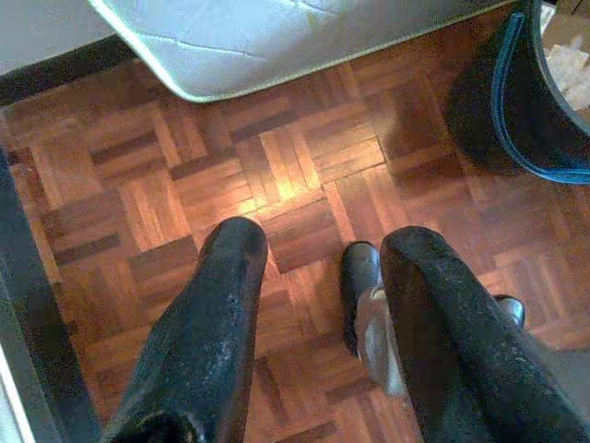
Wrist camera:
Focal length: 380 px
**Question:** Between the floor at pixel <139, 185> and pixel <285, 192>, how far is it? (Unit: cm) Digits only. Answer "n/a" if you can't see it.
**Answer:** 26.2

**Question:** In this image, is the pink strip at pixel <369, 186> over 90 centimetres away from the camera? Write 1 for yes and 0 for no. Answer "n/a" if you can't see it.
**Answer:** n/a

